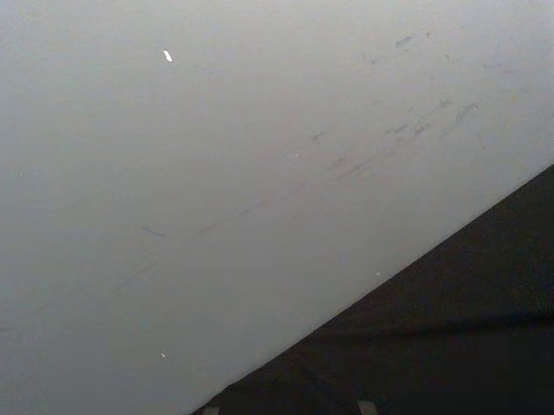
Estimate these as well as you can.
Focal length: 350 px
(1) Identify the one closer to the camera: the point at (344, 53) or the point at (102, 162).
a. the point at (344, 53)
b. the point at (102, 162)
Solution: b
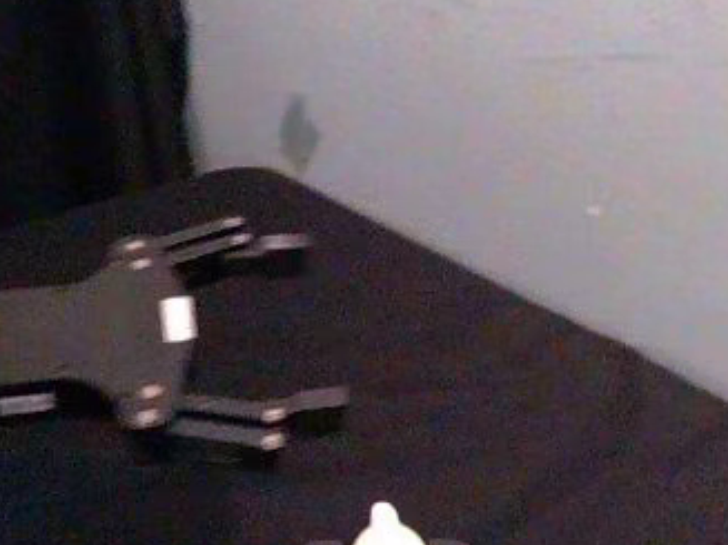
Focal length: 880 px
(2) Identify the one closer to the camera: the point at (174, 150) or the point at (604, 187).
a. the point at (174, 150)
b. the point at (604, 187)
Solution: b
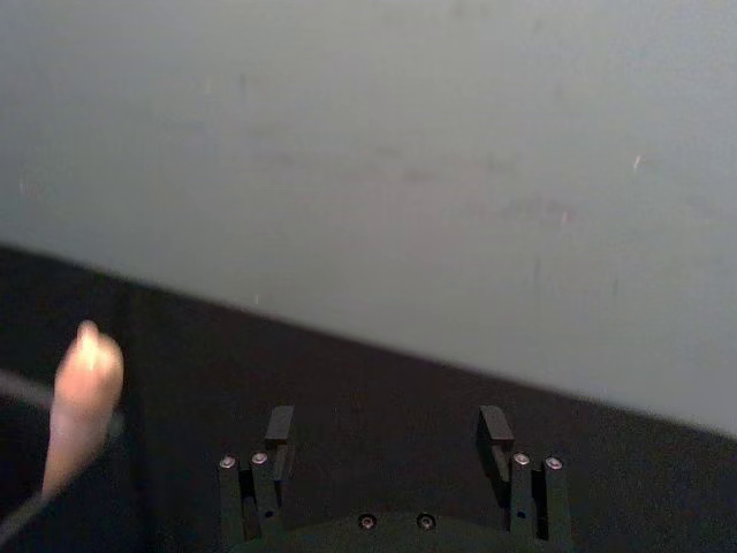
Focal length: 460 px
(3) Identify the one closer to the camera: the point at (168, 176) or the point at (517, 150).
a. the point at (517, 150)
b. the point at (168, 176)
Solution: a
